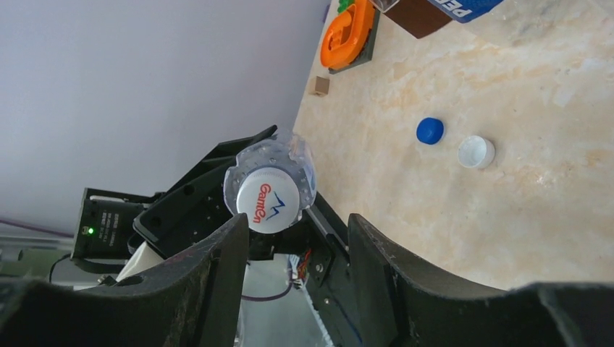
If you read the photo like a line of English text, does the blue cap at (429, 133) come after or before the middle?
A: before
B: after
B
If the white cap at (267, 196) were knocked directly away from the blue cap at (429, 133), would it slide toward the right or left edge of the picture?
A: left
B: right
A
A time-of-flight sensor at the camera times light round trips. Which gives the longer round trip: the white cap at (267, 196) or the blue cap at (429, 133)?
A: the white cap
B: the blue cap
B
